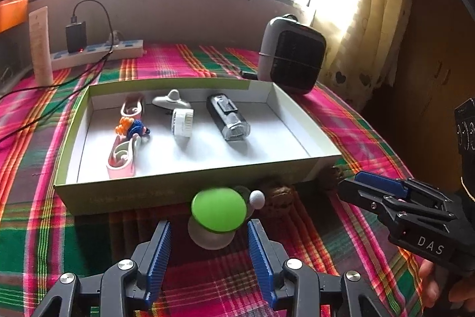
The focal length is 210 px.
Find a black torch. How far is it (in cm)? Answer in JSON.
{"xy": [229, 118], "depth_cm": 20.2}
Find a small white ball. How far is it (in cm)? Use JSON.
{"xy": [256, 198], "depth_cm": 12.8}
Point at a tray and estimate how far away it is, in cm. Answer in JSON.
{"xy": [129, 194], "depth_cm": 12.6}
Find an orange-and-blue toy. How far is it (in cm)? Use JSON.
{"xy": [132, 128], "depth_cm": 17.5}
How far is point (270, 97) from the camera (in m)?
0.267
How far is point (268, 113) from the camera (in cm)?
26.1
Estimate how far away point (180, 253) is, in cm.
12.6
